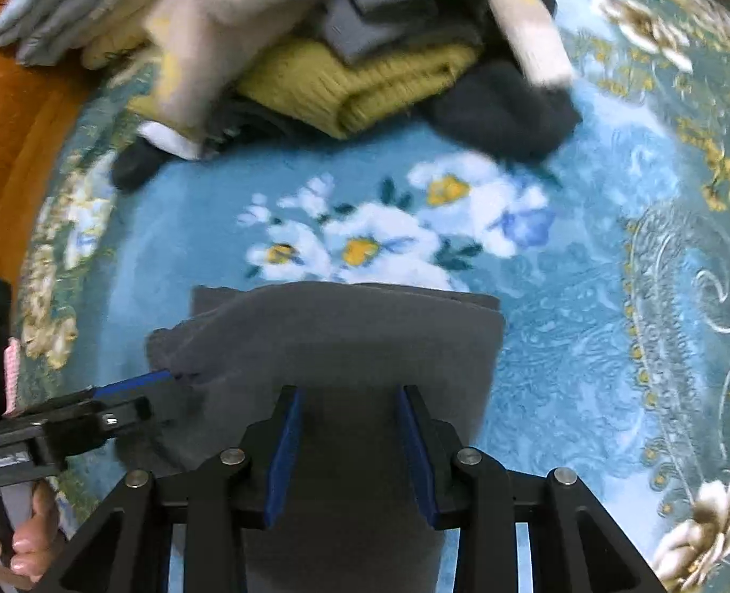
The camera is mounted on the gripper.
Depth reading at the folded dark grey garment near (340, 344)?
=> 13.3 centimetres
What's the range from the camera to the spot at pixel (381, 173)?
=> 23.0 centimetres
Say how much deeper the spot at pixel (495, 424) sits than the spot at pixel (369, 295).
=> 4.1 centimetres
